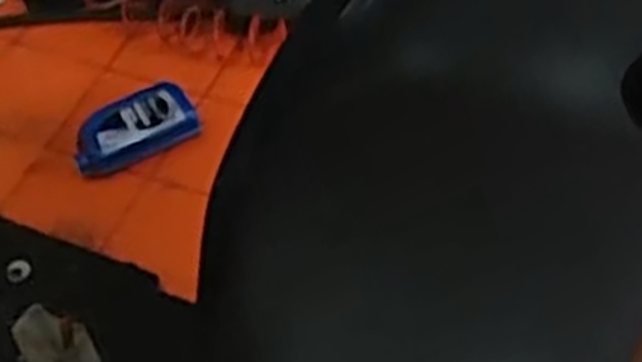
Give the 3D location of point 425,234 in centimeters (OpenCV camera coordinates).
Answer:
(8.5, 4.4, 91.8)

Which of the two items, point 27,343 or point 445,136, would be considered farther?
point 27,343

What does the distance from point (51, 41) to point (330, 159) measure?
1.222 metres

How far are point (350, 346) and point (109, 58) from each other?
3.776ft

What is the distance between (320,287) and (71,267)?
90.7 centimetres

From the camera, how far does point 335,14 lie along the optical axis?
872 mm

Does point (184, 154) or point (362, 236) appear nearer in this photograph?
point (362, 236)

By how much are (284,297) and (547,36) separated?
29.9 centimetres

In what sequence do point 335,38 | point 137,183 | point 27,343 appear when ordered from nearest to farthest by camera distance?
1. point 335,38
2. point 27,343
3. point 137,183

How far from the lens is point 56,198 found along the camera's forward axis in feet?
5.926

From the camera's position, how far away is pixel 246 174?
891 millimetres

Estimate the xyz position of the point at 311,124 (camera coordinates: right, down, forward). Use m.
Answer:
(-0.007, -0.044, 0.876)

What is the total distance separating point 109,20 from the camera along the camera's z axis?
2019mm

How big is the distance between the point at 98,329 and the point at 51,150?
13.96 inches

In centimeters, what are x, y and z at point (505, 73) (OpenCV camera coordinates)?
(14.7, -8.6, 89.0)

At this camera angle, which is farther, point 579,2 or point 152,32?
point 152,32

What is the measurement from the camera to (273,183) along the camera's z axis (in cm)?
89.5

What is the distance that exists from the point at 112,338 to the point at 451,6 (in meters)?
0.967

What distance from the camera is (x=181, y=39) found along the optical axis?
197.0 centimetres

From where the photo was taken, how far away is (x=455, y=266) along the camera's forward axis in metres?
0.922

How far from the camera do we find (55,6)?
203.3cm

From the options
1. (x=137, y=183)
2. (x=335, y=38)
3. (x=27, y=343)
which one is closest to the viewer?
(x=335, y=38)

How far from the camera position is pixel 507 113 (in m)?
0.903
